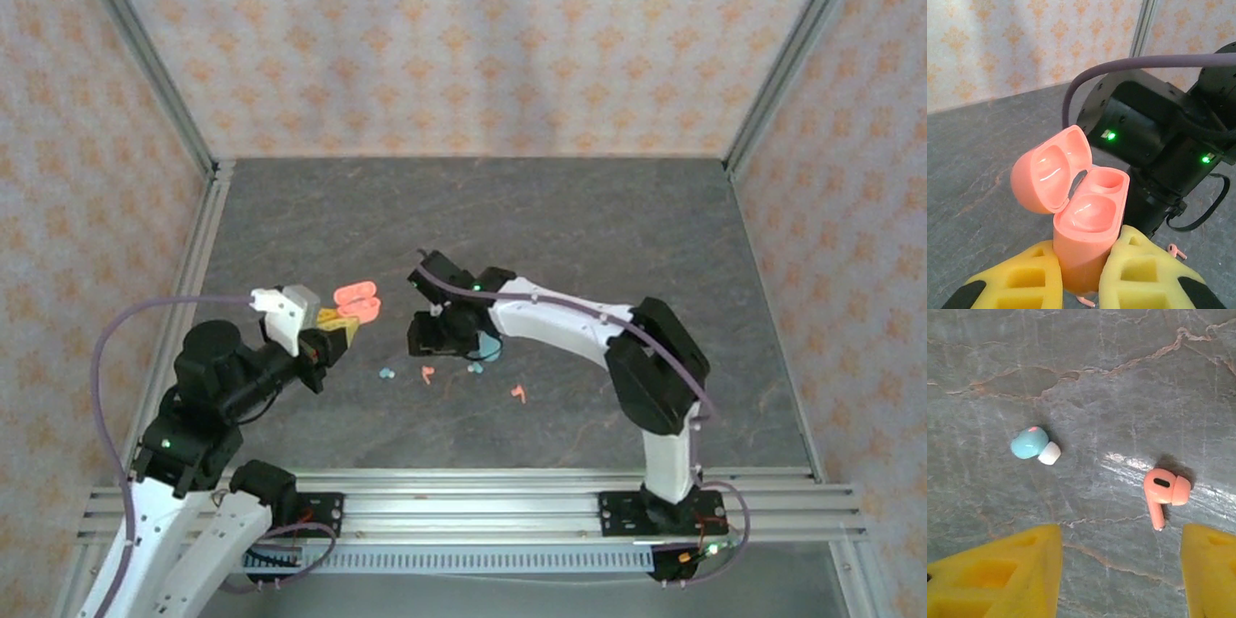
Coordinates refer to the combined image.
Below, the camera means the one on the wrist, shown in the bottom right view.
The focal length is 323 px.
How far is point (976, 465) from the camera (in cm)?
20.7
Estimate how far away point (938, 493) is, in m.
0.23
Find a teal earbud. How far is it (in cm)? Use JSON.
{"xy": [1031, 443], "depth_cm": 16.7}
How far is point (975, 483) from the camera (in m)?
0.21
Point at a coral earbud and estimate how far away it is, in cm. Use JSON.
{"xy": [1165, 490], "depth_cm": 14.3}
